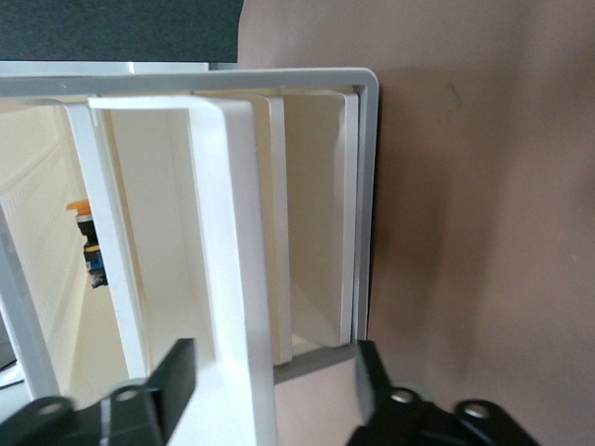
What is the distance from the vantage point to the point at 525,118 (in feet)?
0.659

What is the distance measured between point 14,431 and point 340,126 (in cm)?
29.3

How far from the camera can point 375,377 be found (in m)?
0.126

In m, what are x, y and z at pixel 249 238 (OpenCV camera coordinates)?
(-0.027, 0.008, 0.213)

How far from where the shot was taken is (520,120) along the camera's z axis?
0.203 m

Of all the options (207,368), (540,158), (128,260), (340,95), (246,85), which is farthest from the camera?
(207,368)

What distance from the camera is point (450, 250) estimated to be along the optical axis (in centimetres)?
26.4

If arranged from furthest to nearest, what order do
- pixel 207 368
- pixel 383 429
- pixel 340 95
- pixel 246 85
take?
1. pixel 207 368
2. pixel 340 95
3. pixel 246 85
4. pixel 383 429

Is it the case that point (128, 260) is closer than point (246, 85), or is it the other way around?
point (246, 85)

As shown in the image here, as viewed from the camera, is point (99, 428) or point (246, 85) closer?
point (99, 428)

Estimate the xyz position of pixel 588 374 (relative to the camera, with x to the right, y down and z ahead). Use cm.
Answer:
(14.5, 7.6, 18.8)

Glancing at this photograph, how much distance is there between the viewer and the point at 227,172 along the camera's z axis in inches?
7.87

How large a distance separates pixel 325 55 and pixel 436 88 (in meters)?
0.169

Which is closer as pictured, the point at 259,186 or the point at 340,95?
the point at 259,186

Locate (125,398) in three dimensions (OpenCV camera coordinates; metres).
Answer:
(-0.050, 0.051, 0.110)

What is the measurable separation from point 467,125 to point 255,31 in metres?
0.441

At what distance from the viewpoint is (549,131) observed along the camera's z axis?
19.0 cm

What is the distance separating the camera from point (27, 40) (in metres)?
0.629

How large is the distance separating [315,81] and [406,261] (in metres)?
0.161

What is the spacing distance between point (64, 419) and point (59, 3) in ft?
2.416

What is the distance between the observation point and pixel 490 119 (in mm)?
221

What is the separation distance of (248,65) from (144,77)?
0.429m

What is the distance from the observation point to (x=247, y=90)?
28.1 cm
